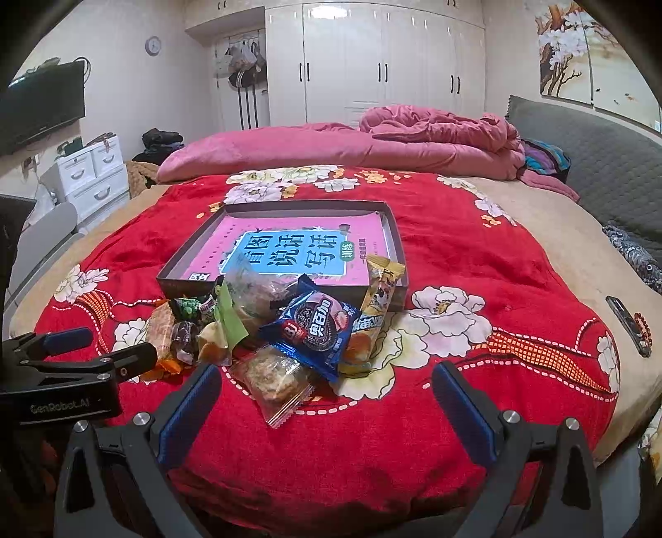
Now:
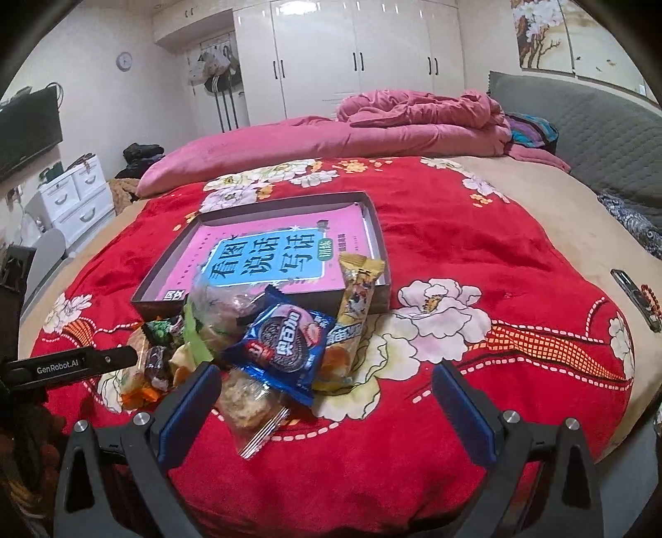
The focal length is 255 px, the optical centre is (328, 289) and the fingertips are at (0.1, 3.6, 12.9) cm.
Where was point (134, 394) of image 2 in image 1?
[156, 365]
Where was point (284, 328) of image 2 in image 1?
[316, 312]
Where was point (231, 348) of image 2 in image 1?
[266, 326]
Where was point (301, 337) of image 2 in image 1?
[331, 322]
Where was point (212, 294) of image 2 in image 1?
[249, 277]
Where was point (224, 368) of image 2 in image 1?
[251, 347]
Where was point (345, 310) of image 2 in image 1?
[371, 303]
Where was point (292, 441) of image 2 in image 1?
[314, 415]
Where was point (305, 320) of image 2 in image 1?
[335, 308]
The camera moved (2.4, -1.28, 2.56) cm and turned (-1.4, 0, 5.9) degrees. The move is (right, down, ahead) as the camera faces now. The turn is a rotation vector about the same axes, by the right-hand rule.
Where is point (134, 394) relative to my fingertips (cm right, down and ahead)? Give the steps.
Match in image 1: (156, 365)
Lens distortion: too large to triangulate
Depth ≈ 16.9 cm
Right of the camera ≈ -17.8 cm
Down from the camera ≈ 9.6 cm
From the fingertips = (right, down, depth) - fingertips = (-17.8, 9.6, 16.9) - (0.1, 3.6, 12.9) = (-17.9, 6.0, 4.0) cm
If I closed now, would that point be between the fingertips? no
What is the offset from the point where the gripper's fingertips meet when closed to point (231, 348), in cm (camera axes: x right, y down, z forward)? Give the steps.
Match in image 1: (266, 326)
Lens distortion: too large to triangulate
Depth ≈ 16.7 cm
Right of the camera ≈ -6.8 cm
Down from the camera ≈ 4.1 cm
From the fingertips = (right, down, depth) - fingertips = (-6.8, 4.1, 16.7) - (0.1, 3.6, 12.9) = (-6.9, 0.5, 3.8) cm
If I closed now, would that point be between the fingertips? no
